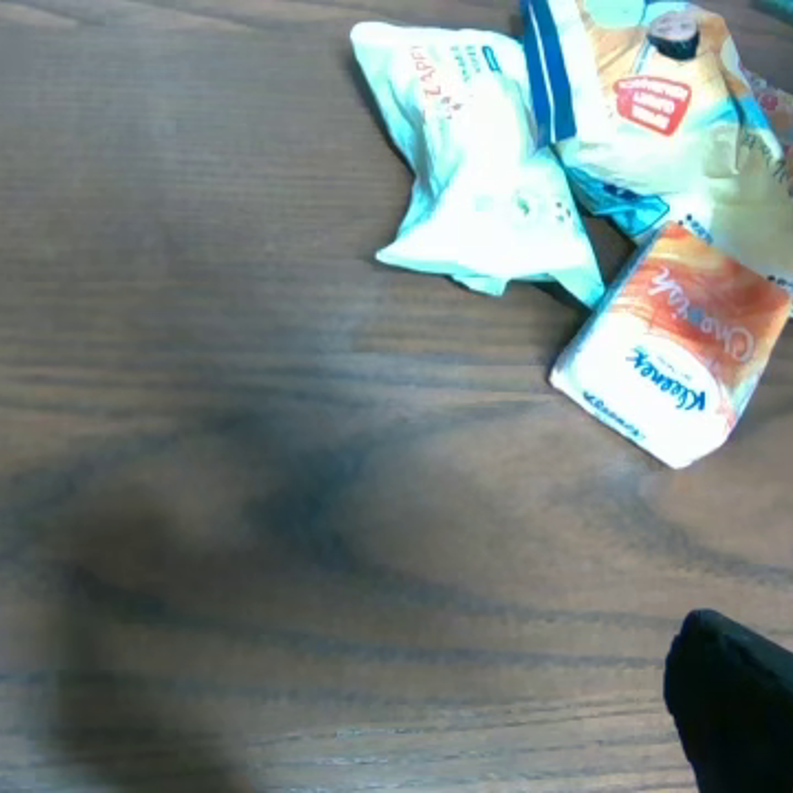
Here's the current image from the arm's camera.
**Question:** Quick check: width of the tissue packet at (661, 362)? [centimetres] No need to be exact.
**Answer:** Something like 5 centimetres.

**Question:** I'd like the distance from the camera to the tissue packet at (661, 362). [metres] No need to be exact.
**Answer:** Somewhere near 0.23 metres.

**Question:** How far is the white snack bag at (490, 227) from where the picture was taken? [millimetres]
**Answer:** Around 249 millimetres.

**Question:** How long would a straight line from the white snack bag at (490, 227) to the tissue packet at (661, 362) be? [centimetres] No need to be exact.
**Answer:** I'd say 7 centimetres.

